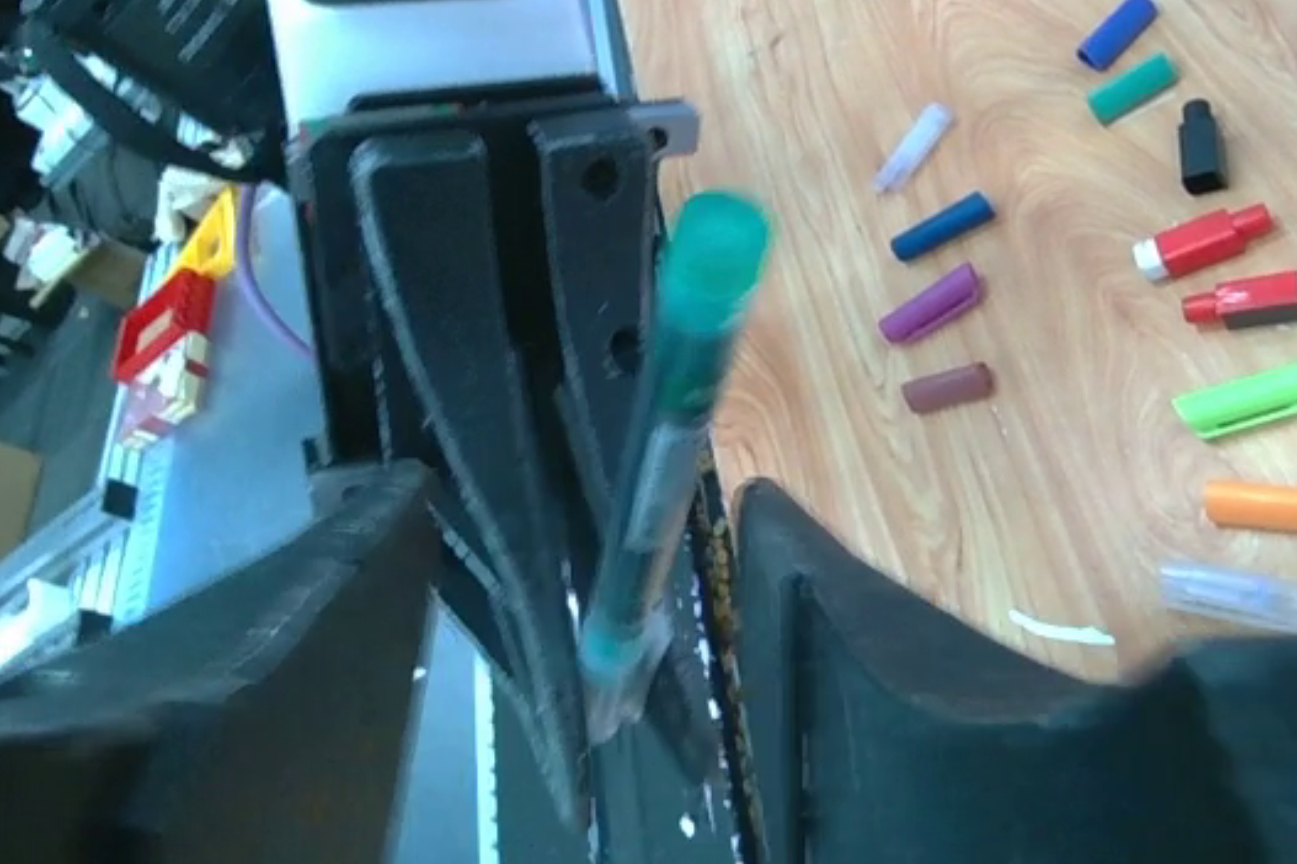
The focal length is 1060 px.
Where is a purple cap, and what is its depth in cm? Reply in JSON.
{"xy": [951, 296], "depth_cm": 40.1}
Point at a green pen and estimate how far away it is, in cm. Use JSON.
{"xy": [1283, 392], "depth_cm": 30.9}
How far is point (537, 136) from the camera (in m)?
0.19
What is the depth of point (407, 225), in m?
0.18
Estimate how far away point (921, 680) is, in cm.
7.4
